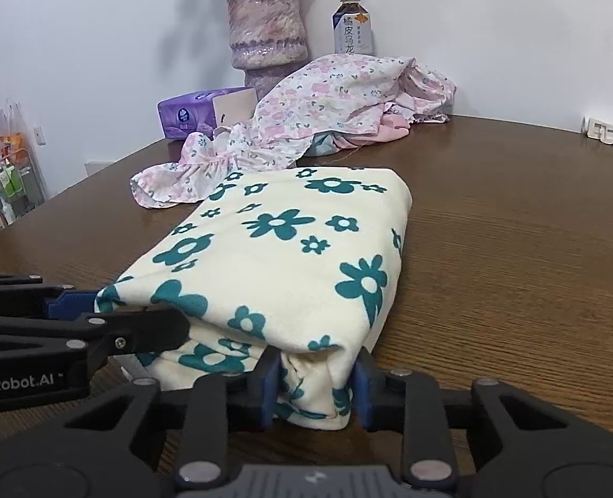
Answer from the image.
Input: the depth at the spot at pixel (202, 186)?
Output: 395 millimeters
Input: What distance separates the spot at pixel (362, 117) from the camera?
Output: 487 millimeters
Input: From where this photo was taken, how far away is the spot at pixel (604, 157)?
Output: 406 millimeters
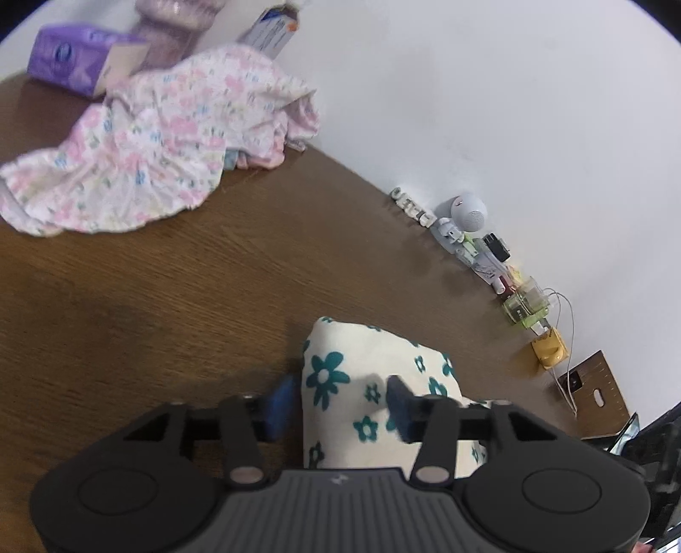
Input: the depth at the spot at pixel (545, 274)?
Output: 860 millimeters
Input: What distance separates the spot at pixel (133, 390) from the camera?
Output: 125 millimeters
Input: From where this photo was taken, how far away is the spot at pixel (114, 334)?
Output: 133 millimeters
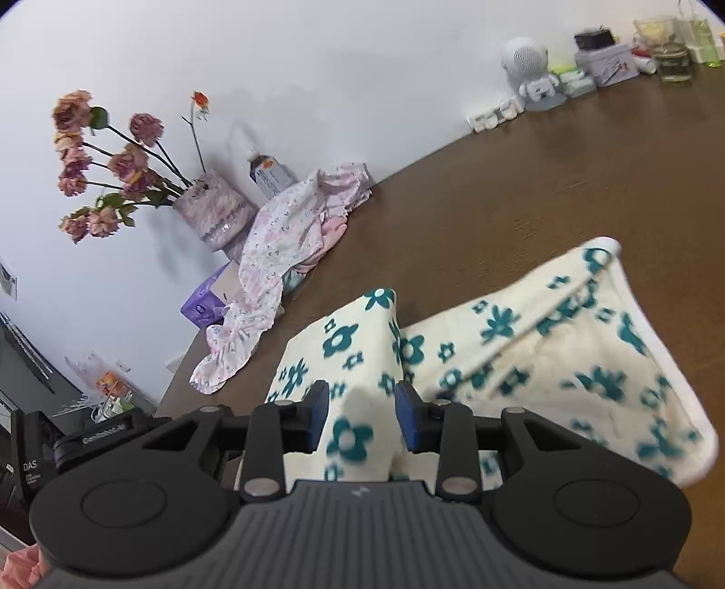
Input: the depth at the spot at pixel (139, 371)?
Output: 1413 millimeters
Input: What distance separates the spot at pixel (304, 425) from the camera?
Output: 92 millimeters
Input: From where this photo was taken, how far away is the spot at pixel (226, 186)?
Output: 647 millimeters
